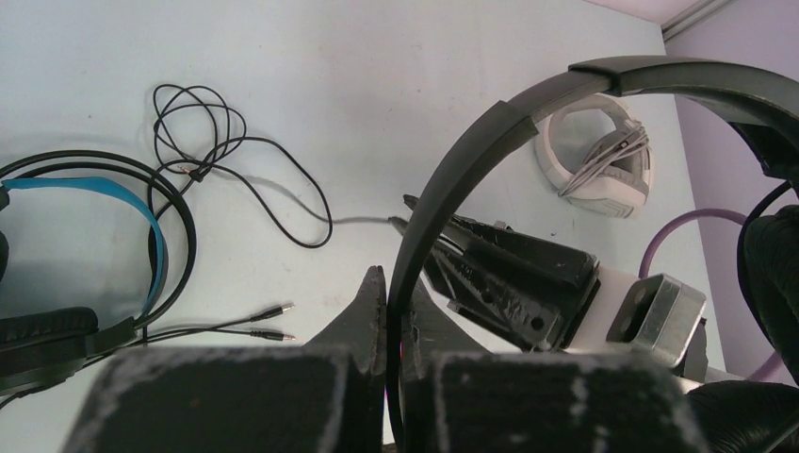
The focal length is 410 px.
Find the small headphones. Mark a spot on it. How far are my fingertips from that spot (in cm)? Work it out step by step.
Where the fingertips would meet: at (395, 275), depth ≈ 14.9 cm
Small headphones: at (609, 186), depth ≈ 57.3 cm
Ahead = object depth − fingertip depth = 57.3 − 14.9 = 42.4 cm
Right of the fingertips ≈ 29.6 cm
Down from the fingertips ≈ -7.6 cm
Straight-line distance = √(ahead² + right² + down²) = √(42.4² + 29.6² + (-7.6)²) = 52.3 cm
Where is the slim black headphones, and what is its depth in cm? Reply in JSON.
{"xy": [744, 93], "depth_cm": 9.5}
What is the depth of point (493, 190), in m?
0.592
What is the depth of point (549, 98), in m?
0.096
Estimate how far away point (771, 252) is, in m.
0.118
